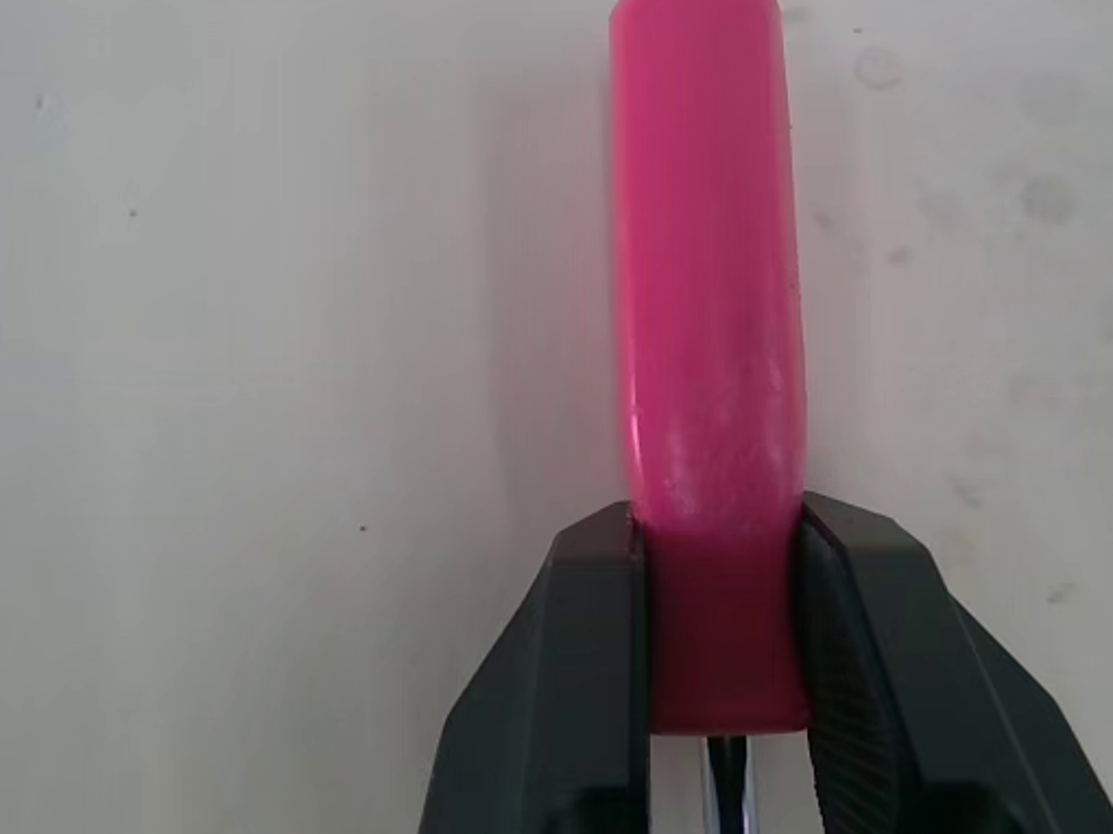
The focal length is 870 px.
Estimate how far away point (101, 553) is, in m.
0.105
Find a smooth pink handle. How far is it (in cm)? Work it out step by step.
Location: (701, 143)
Endpoints: (619, 352), (800, 341)
Size in pixels = sqrt((800 - 619)**2 + (352 - 341)**2) = 181 px
Physical size ~ 1.9 cm
Depth = focal length * physical size / size in pixels = 870 * 1.9 / 181 = 9.1 cm
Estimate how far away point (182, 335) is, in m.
0.111
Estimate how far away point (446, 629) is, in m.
0.103
